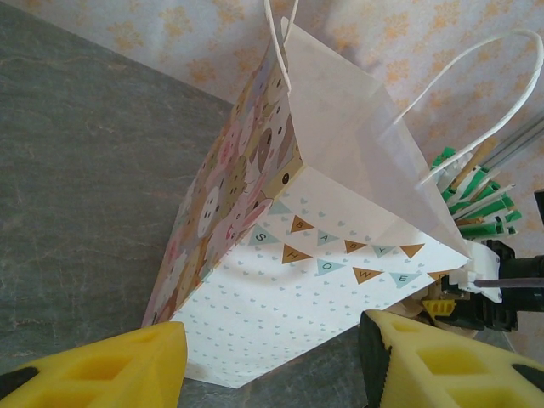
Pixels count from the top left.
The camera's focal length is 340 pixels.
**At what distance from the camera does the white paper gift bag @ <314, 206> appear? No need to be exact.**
about 155 mm

